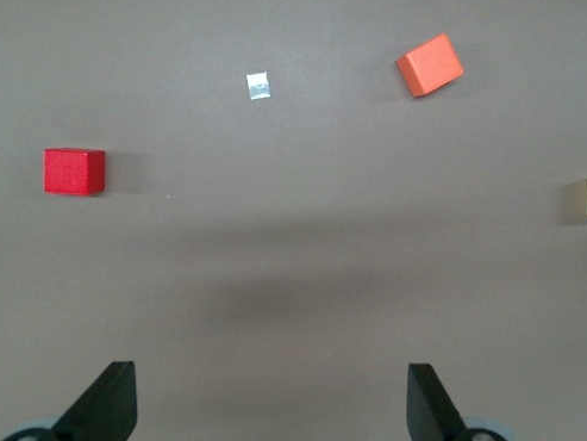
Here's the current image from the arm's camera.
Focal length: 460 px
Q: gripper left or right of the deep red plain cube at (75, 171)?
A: right
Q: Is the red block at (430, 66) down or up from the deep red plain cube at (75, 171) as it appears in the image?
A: up
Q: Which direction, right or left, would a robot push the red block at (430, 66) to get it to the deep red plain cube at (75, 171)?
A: left
